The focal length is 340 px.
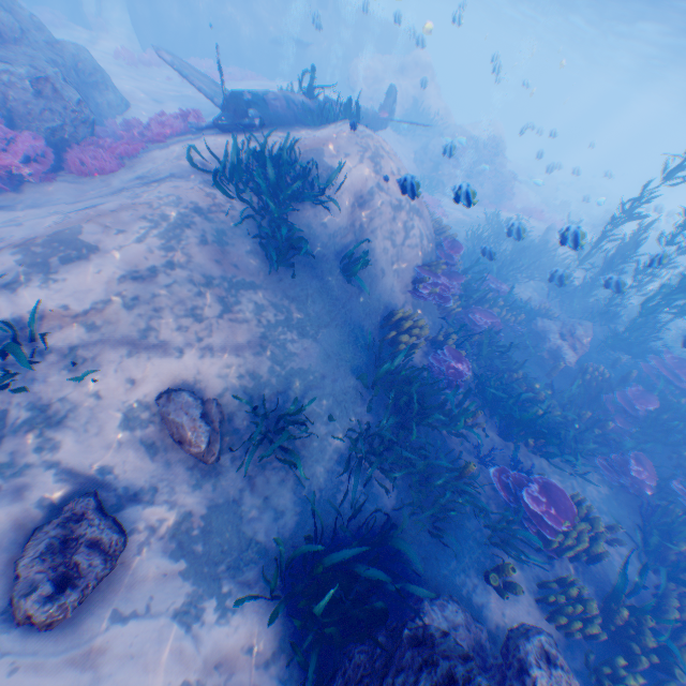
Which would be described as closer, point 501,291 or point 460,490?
point 460,490

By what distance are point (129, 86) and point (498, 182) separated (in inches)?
896

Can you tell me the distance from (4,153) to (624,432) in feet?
55.5

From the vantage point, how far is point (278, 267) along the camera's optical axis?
23.7 ft

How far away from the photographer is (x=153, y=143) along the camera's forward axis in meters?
10.1

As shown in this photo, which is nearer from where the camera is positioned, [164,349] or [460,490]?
[164,349]

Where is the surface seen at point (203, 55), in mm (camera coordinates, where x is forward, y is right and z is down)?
(24078, -9819, -20203)

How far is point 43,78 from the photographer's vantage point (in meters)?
8.50

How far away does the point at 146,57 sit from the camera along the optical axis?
1950 centimetres

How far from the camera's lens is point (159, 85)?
18.1 meters

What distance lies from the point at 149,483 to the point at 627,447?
10988mm

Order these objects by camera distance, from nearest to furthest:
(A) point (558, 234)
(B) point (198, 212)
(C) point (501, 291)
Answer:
1. (B) point (198, 212)
2. (A) point (558, 234)
3. (C) point (501, 291)

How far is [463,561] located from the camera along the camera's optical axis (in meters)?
5.99

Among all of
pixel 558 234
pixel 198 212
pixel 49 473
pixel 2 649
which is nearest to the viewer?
pixel 2 649

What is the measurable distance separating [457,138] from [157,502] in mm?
22956

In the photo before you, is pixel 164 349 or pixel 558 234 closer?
pixel 164 349

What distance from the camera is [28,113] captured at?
8.39 meters

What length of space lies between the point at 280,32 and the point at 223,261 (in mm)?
28050

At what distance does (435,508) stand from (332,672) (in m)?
2.89

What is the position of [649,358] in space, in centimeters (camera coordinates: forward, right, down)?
(1080, 964, 49)

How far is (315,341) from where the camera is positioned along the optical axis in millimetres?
7305

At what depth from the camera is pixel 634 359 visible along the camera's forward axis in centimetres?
1203

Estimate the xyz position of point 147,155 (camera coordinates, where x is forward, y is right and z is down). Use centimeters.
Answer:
(930, -530, -507)
